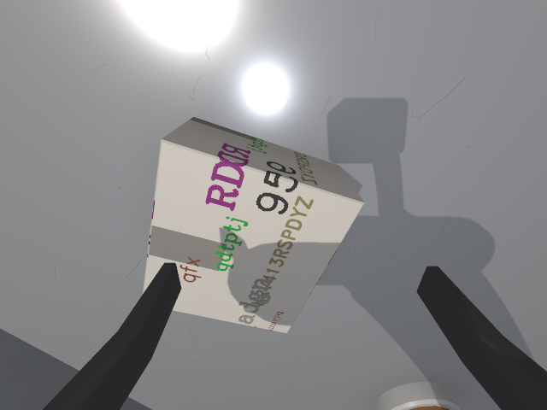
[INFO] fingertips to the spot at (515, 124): right: 13.1 centimeters; up: 3.5 centimeters; forward: 8.6 centimeters
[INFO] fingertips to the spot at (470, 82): right: 9.6 centimeters; up: 5.7 centimeters; forward: 8.5 centimeters
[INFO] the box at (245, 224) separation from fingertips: 4.2 centimeters
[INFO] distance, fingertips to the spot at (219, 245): 5.3 centimeters
